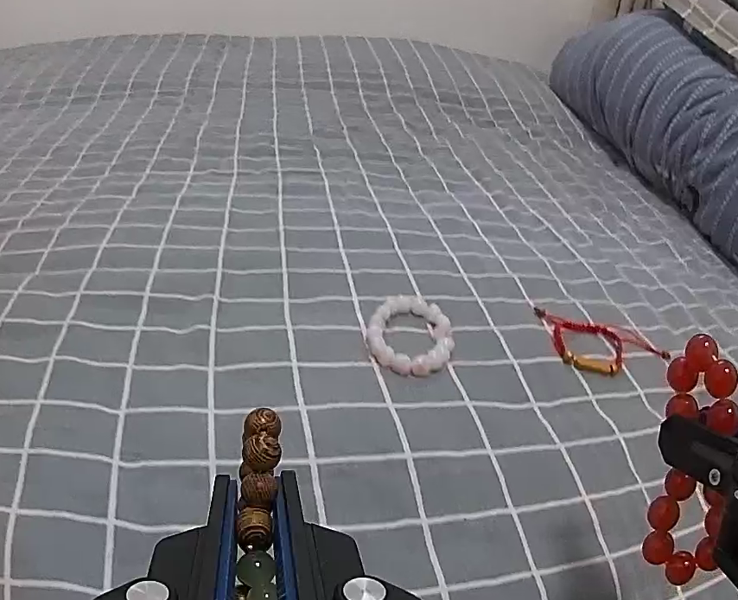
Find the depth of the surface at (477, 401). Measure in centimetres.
It's roughly 31.6 centimetres from the lens.
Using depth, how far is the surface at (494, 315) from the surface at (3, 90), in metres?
They're about 0.934 metres apart.
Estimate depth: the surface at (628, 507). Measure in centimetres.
The surface at (628, 507) sits about 26.9 centimetres away.
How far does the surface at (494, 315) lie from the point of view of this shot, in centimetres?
That's 40.0 centimetres.
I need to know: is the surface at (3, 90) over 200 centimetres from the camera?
nope
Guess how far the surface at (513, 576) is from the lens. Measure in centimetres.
Roughly 22.4 centimetres from the viewpoint.
